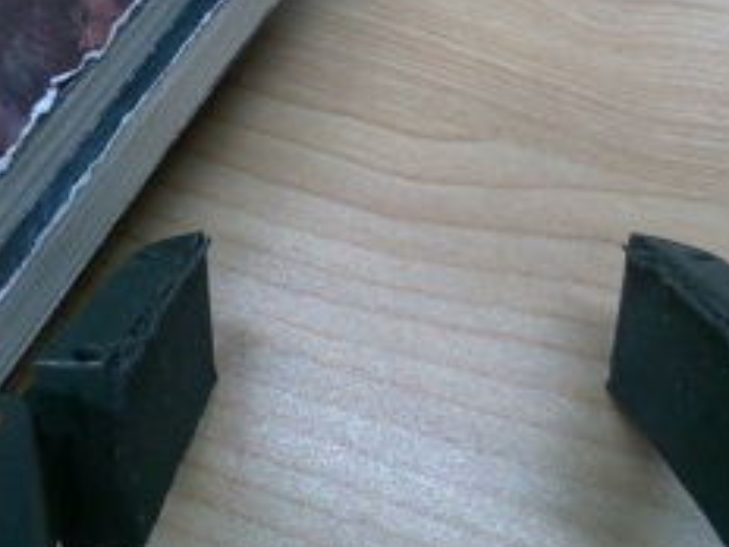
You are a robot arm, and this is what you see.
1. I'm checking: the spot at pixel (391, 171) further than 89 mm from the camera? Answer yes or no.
yes
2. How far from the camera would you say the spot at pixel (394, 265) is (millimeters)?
I'd say 116 mm.
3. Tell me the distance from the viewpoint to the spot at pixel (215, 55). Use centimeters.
Maybe 10.8 cm.
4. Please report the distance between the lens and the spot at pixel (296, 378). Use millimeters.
Roughly 107 mm from the viewpoint.
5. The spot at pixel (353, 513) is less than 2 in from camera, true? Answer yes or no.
no
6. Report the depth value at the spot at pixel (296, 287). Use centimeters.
Close to 11.4 cm.
